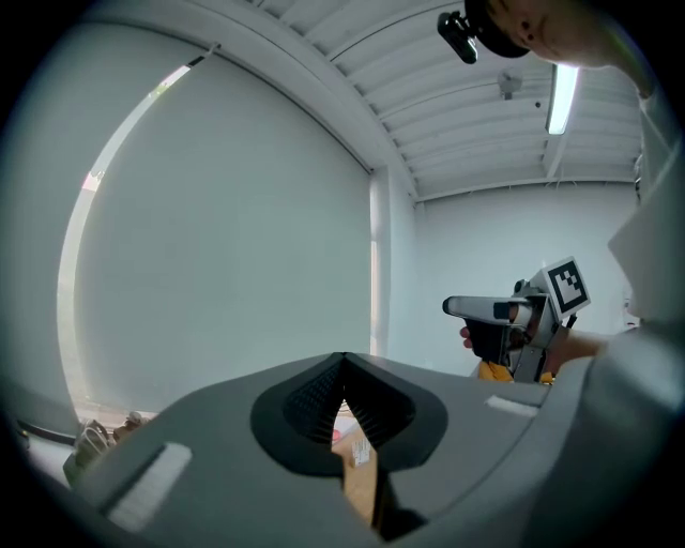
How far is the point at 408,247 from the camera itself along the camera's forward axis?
5.783ft

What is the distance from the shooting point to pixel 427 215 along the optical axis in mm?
2191

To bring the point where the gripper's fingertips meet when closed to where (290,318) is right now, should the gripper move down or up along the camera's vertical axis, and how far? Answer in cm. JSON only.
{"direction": "down", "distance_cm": 17.5}

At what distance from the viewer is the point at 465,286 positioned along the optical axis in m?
1.77

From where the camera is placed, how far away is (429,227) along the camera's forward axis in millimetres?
2154

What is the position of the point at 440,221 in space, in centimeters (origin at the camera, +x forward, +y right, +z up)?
(207.7, 140.5, 77.3)

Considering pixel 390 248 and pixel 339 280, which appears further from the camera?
pixel 390 248

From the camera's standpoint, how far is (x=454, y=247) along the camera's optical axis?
1916 millimetres

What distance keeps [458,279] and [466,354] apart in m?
0.95

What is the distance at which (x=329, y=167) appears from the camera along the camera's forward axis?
109.5 centimetres

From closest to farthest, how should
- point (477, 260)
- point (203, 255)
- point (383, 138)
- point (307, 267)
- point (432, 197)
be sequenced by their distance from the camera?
point (203, 255) < point (307, 267) < point (383, 138) < point (477, 260) < point (432, 197)

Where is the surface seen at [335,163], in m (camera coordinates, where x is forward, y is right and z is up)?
(1.153, -0.065, 0.898)

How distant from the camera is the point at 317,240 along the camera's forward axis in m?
0.97

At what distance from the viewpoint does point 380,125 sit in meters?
1.25

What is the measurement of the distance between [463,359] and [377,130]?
269.3cm

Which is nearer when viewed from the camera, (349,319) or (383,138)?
(349,319)

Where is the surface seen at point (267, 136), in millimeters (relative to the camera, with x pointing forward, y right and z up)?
(710, -440, 794)

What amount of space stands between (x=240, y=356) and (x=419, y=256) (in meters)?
2.29

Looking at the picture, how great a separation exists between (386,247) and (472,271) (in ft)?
4.36

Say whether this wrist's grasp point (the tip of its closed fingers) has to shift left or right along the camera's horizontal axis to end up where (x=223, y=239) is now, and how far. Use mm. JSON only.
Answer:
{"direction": "left", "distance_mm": 510}

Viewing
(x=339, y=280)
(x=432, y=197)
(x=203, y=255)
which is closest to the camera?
(x=203, y=255)

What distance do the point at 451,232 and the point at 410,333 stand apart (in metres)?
1.48

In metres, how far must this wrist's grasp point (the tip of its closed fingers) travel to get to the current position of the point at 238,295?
0.68

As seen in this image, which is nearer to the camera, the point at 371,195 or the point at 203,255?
the point at 203,255

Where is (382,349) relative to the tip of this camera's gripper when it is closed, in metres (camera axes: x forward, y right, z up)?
(1.126, 0.313, -0.566)

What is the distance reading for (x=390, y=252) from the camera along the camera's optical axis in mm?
1352

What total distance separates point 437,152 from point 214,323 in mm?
2562
